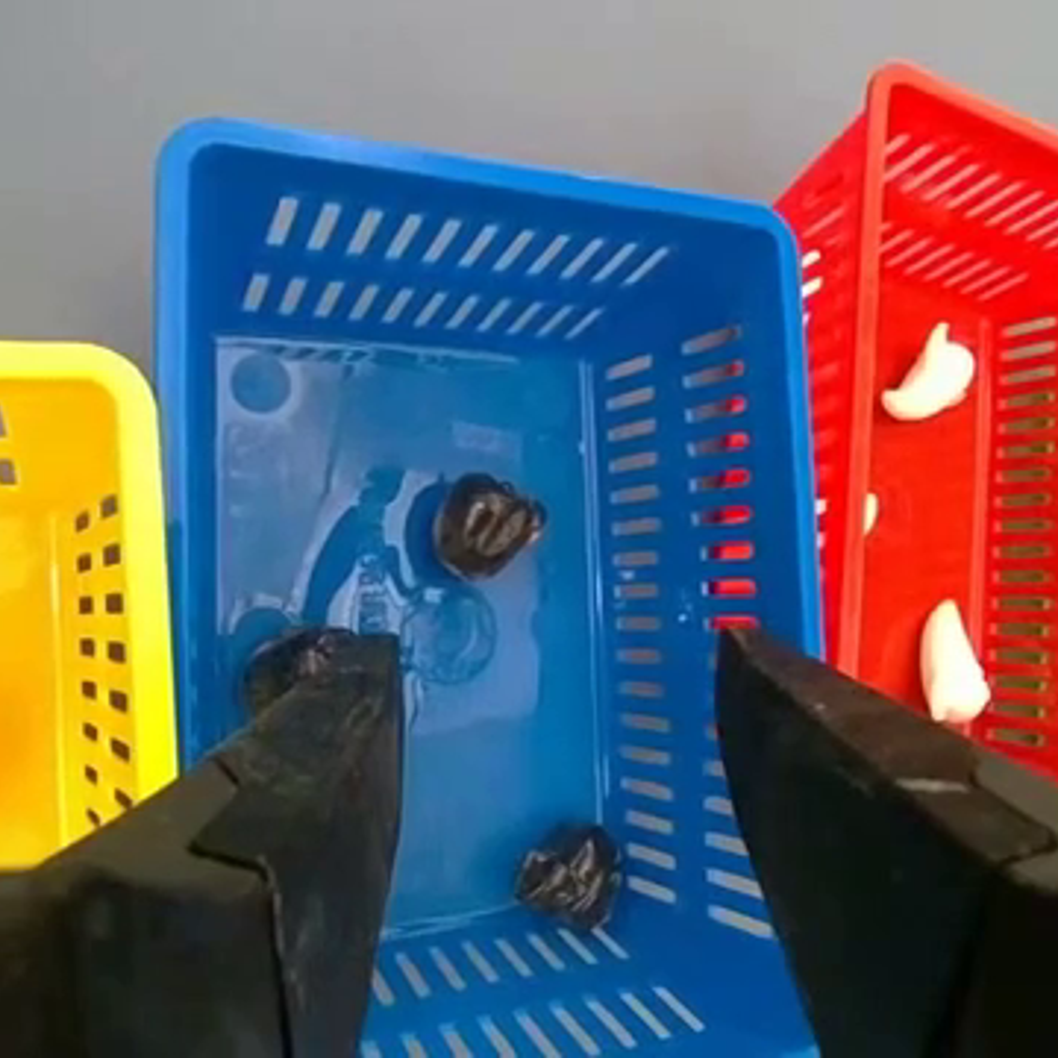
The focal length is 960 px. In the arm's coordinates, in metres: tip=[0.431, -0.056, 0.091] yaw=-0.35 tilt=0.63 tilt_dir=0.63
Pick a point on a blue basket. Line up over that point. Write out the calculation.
Blue basket: pixel (483, 295)
Where the gripper would land: (348, 687)
Offset right in the picture ≈ 0.019 m
Offset up in the picture ≈ 0.075 m
Picture right, in the arm's axes = (cos(yaw), sin(yaw)) = (cos(-0.35), sin(-0.35)) = (0.939, -0.343)
Picture up, in the arm's axes = (-sin(yaw), cos(yaw)) = (0.343, 0.939)
Move = offset right * picture right + offset up * picture up = 0.019 * (0.939, -0.343) + 0.075 * (0.343, 0.939) = (0.044, 0.064) m
Goal = tip + move = (0.431, -0.056) + (0.044, 0.064) = (0.475, 0.008) m
Length of the move = sqrt(0.044^2 + 0.064^2) = 0.078 m
Lined up already (within 0.02 m)? 0.078 >= 0.02, so no
